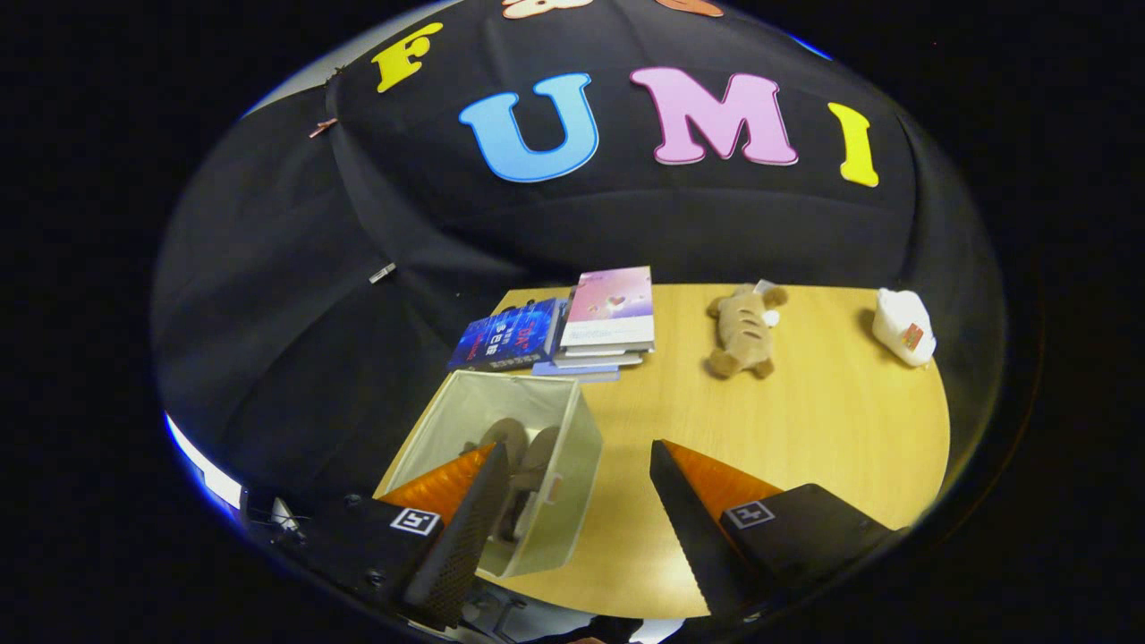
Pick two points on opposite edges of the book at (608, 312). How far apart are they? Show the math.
True span ≈ 15.9 cm
Endpoints: (568, 317), (652, 308)
Span in pixels = √((652 - 568)² + (317 - 308)²) = 84 px
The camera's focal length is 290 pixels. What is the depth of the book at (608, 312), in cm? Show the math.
Depth = focal length · true span / span in pixels = 290 · 15.9 / 84 = 54.9 cm
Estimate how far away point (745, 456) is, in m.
0.343
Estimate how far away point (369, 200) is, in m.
0.701
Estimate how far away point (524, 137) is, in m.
0.528
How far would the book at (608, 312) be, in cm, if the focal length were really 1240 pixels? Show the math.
Depth = focal length · true span / span in pixels = 1240 · 15.9 / 84 = 234.7 cm
